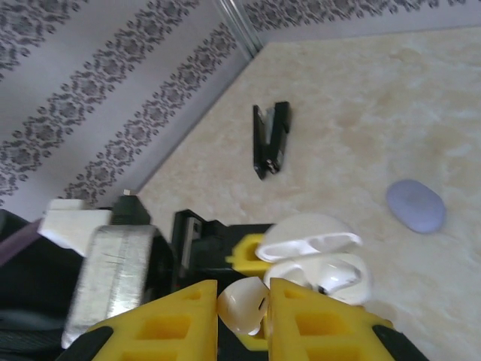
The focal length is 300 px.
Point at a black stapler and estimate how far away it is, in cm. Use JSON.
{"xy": [273, 127], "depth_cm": 48.5}
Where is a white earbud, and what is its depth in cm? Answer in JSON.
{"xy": [243, 304], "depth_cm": 8.6}
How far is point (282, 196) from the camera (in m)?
0.43
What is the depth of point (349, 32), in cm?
56.4
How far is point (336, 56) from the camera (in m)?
0.56
